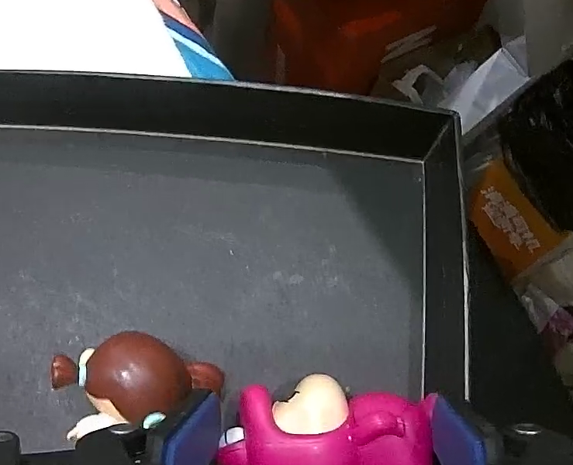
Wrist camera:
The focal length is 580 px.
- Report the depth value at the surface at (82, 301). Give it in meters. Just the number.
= 0.193
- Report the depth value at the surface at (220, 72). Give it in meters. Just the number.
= 0.251
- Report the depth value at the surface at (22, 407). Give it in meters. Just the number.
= 0.178
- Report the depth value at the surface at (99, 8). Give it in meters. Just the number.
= 0.246
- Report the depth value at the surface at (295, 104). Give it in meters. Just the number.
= 0.200
